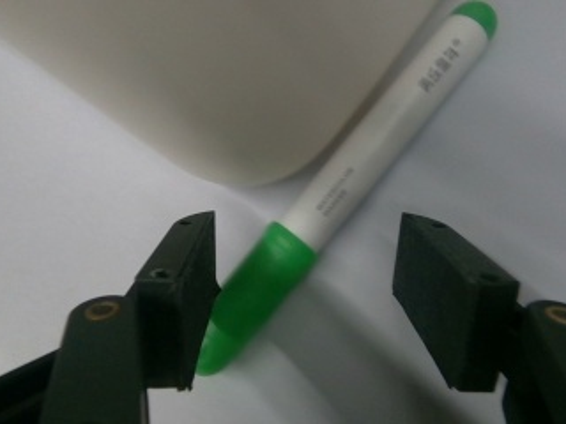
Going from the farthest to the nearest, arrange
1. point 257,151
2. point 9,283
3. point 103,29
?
point 9,283
point 257,151
point 103,29

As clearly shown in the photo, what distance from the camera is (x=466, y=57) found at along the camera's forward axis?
114 mm

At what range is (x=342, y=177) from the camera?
11.0 centimetres

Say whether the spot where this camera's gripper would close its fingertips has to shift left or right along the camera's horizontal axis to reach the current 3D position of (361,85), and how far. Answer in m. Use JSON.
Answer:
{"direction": "right", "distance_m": 0.018}

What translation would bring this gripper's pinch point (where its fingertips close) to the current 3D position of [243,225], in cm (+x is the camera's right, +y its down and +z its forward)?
(-1.8, -0.2, 1.6)

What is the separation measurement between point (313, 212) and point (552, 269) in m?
0.063

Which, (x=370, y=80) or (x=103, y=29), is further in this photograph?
(x=370, y=80)

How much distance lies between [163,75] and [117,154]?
96 millimetres

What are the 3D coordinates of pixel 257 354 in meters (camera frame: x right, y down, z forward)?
(-0.008, 0.043, 0.115)

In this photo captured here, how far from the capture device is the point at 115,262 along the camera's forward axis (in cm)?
13.7

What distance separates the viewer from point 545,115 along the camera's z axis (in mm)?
113

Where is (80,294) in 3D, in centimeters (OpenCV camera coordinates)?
(-7.4, 3.0, 13.7)

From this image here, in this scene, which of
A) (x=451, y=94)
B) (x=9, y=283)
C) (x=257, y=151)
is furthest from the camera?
(x=9, y=283)

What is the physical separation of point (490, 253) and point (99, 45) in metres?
0.104

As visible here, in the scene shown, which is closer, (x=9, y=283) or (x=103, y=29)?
(x=103, y=29)

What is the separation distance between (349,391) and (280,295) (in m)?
0.032

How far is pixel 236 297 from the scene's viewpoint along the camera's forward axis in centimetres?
10.6

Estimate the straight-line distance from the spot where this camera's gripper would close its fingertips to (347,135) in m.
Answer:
0.036

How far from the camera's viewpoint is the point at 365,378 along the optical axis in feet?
0.345

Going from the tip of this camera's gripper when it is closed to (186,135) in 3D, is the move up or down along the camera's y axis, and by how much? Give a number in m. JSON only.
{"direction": "up", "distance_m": 0.024}

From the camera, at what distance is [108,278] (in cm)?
13.6

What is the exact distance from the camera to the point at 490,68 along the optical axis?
12.1 centimetres

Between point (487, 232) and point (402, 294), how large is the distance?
0.030 metres

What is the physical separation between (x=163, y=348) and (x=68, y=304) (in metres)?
0.090

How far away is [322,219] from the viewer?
0.358ft

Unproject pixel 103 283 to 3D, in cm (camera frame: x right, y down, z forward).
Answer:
(-6.5, 2.6, 13.6)
